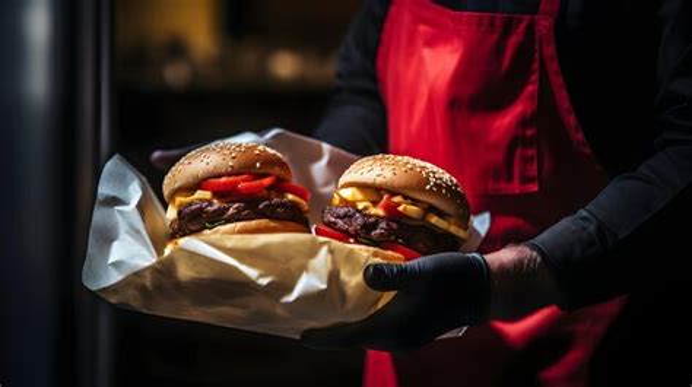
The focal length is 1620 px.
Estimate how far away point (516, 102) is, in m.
1.44
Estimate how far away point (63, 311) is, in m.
1.23
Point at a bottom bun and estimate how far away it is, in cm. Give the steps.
Position in the image: (256, 228)
Edges: (193, 234), (307, 228)
Apparent span = √((307 - 193)² + (234 - 228)²) = 114 px
True span ≈ 9.5 cm
Depth = focal length · true span / apparent span = 1620 · 9.5 / 114 = 135.0 cm
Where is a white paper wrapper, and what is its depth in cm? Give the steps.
Position in the image: (237, 260)
Edges: (88, 248), (473, 248)
Apparent span = 473 - 88 = 385 px
True span ≈ 31.0 cm
Depth = focal length · true span / apparent span = 1620 · 31.0 / 385 = 130.4 cm
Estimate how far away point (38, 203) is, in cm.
122.0
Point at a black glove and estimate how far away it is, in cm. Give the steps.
Position in the image: (415, 304)
Edges: (305, 345), (488, 273)
Apparent span = √((488 - 305)² + (345 - 273)²) = 197 px
True span ≈ 15.5 cm
Depth = focal length · true span / apparent span = 1620 · 15.5 / 197 = 127.5 cm
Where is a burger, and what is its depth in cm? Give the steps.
Position in the image: (397, 208)
Edges: (327, 206), (469, 213)
Apparent span = √((469 - 327)² + (213 - 206)²) = 142 px
True span ≈ 12.0 cm
Depth = focal length · true span / apparent span = 1620 · 12.0 / 142 = 136.9 cm
